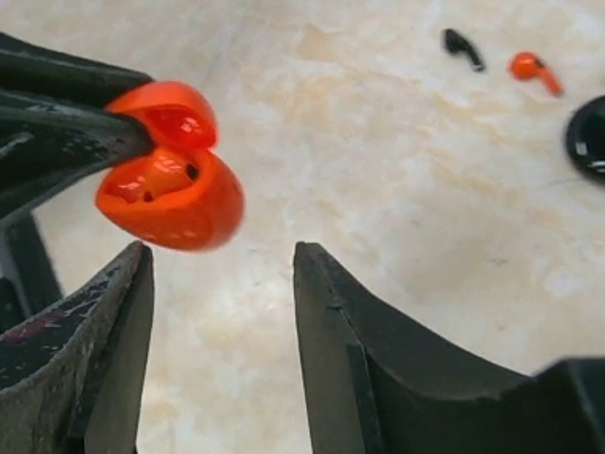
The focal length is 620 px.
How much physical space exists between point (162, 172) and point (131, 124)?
0.017 m

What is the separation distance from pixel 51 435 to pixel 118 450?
41 mm

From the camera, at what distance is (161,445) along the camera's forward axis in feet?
1.170

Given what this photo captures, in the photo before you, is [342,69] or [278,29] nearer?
[342,69]

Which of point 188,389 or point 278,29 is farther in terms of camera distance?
point 278,29

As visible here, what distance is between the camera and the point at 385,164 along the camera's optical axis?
1.213ft

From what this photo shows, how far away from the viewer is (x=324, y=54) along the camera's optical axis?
1.359ft

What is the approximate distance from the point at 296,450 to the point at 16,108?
231mm

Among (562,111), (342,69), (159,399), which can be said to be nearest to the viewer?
(562,111)

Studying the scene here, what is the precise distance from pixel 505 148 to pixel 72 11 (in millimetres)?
402

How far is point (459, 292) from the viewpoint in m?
0.329

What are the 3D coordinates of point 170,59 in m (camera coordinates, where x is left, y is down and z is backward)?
(0.102, -0.130, -0.466)

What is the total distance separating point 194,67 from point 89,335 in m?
0.393

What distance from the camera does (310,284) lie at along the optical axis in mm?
120

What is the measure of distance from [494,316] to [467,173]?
7.9 centimetres

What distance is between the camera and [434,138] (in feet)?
1.194

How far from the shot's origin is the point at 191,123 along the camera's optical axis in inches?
6.85

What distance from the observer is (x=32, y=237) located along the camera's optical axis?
0.451 metres

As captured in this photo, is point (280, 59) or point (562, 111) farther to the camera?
point (280, 59)

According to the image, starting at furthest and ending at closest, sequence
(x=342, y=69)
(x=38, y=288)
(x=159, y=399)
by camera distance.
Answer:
(x=38, y=288), (x=342, y=69), (x=159, y=399)

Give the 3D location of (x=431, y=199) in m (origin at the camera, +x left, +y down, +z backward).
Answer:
(-0.070, -0.016, -0.352)

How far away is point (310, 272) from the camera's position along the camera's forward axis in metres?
0.124

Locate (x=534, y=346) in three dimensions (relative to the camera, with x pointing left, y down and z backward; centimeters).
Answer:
(-10.8, 5.5, -30.8)
